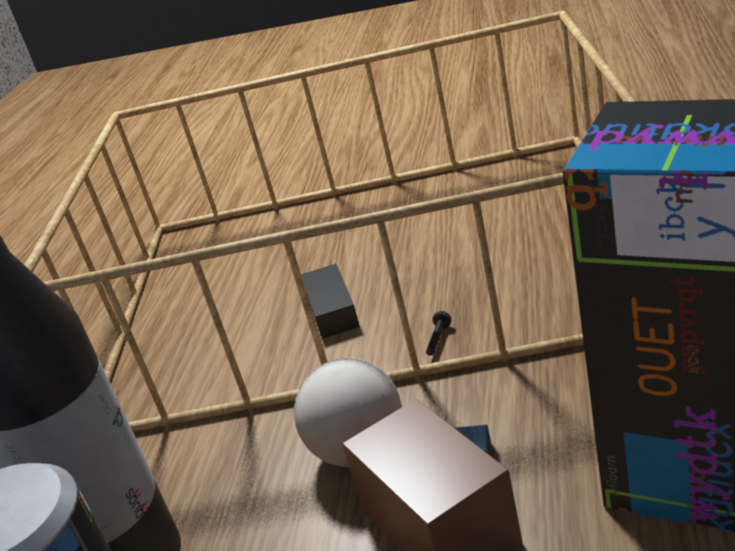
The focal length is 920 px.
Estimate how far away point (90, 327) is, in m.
0.677
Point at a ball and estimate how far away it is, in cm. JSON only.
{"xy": [341, 405], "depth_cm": 45.5}
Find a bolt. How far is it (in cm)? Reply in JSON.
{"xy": [440, 324], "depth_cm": 56.7}
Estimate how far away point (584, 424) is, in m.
0.477
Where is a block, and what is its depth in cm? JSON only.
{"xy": [432, 485], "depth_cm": 39.9}
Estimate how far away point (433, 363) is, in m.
0.537
